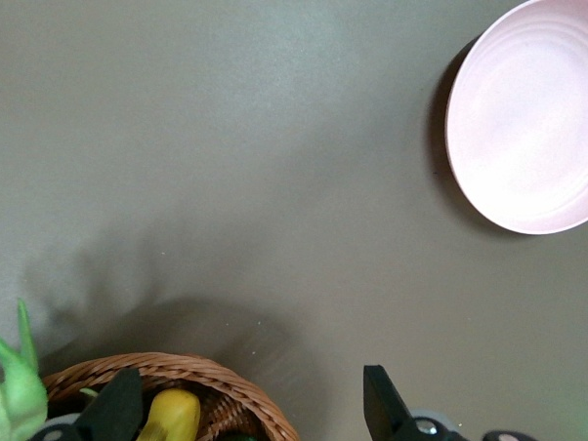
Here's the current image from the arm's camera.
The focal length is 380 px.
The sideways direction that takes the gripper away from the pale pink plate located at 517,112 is left.
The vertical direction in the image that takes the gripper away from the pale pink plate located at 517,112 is down.
